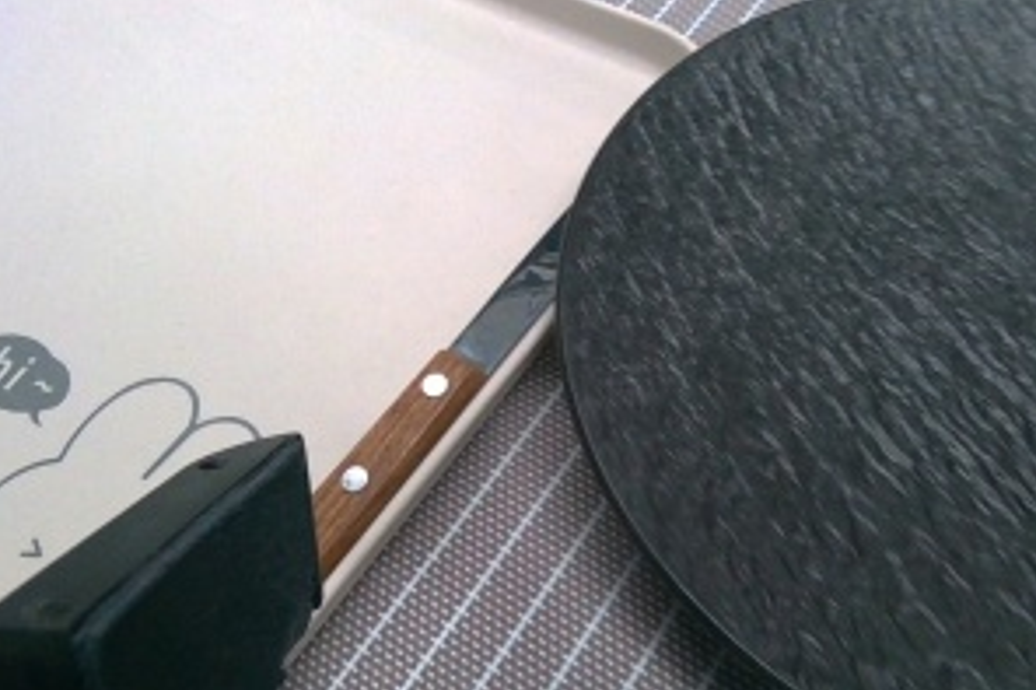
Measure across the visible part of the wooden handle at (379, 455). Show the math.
Actual size ≈ 1.4 cm
Edge pixels: (360, 440), (407, 478)
Size in pixels = √((407 − 360)² + (478 − 440)²) = 60 px
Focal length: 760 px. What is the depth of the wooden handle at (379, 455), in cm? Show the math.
Distance = focal length × actual size ÷ size in pixels = 760 × 1.4 ÷ 60 = 17.7 cm
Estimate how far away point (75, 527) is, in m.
0.17
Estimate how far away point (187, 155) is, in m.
0.23
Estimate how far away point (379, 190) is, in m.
0.22
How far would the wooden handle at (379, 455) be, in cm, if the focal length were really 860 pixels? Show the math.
Distance = focal length × actual size ÷ size in pixels = 860 × 1.4 ÷ 60 = 20.1 cm
